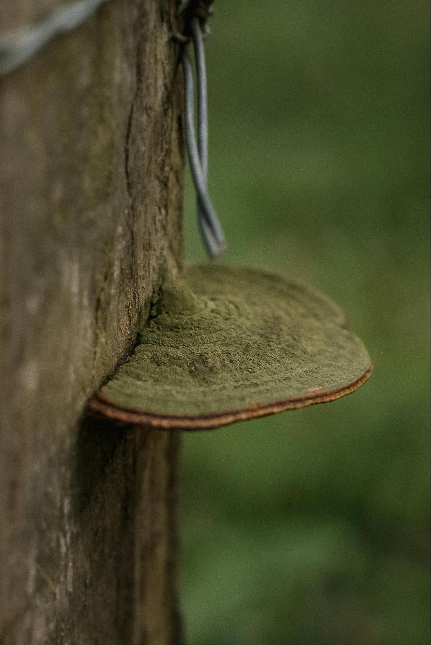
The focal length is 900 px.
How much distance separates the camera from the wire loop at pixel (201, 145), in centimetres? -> 26.4cm
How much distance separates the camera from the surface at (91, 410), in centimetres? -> 22.3cm
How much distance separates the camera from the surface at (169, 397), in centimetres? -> 22.4cm
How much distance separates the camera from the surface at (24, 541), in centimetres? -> 21.1cm
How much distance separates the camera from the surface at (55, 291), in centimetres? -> 20.8cm
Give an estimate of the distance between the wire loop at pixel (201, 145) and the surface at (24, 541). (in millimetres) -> 123mm
